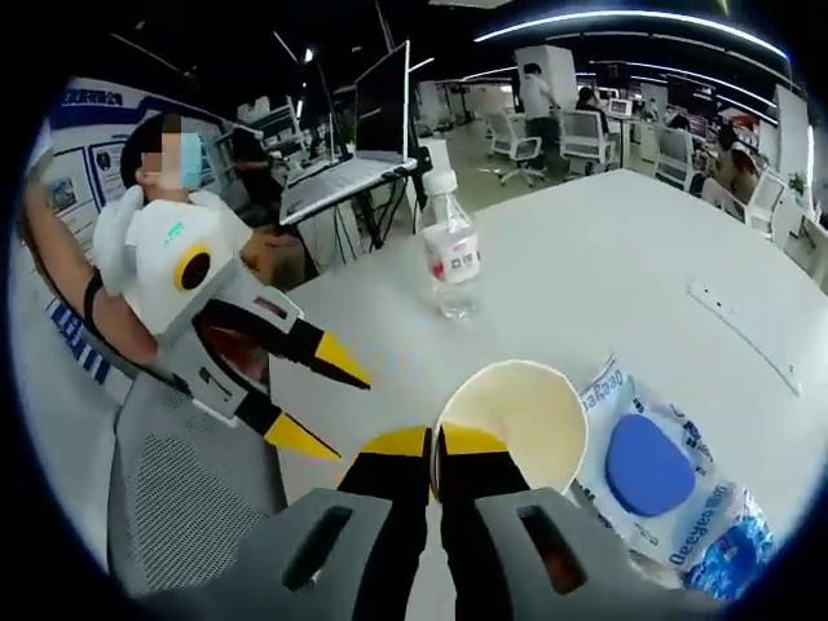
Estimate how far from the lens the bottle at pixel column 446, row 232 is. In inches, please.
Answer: 10.0 inches from the camera.
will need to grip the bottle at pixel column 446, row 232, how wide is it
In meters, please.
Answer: That'd be about 0.052 meters.
